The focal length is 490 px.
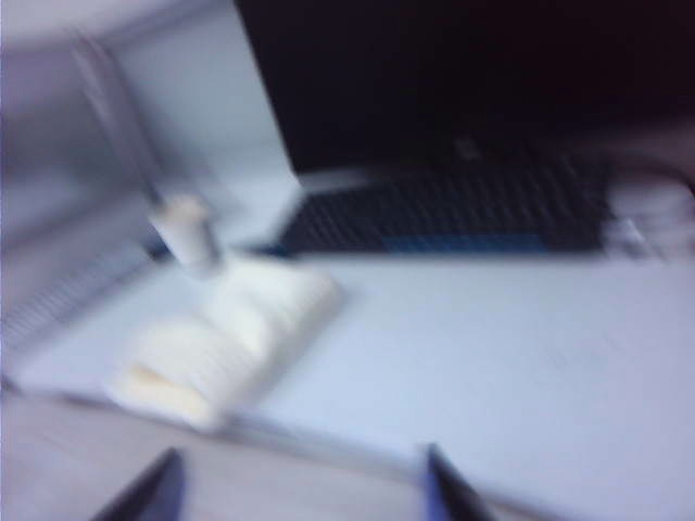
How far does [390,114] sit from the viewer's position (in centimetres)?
60.8

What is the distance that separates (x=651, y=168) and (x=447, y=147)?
226 mm

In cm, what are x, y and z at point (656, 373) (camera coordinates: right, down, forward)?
(19.9, 7.6, 32.6)

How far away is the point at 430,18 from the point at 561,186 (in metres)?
0.226

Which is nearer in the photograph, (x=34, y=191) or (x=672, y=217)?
(x=672, y=217)

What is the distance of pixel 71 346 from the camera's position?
636 millimetres

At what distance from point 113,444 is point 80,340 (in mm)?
186

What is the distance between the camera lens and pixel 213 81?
86.6 centimetres

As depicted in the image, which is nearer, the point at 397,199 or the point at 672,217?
the point at 672,217

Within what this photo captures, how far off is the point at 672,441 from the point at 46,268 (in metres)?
0.894

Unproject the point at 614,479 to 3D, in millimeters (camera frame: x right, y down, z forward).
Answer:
(142, 120, 271)

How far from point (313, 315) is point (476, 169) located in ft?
0.965

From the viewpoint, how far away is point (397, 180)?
69.4 cm

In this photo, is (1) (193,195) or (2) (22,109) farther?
(1) (193,195)

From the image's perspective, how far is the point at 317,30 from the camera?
601mm

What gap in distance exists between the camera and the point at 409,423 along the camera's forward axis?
35.0 cm

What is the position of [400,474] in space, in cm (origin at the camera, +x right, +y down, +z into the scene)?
(3.5, 16.1, 36.9)

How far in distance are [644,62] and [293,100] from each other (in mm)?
416

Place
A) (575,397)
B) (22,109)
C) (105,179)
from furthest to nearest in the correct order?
(105,179) → (22,109) → (575,397)

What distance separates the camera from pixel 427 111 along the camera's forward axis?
1.901 ft

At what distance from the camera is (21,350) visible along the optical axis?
2.318 feet

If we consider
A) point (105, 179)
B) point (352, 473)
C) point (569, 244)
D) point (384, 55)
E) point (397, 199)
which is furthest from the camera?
point (105, 179)

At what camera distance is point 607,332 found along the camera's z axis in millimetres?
375
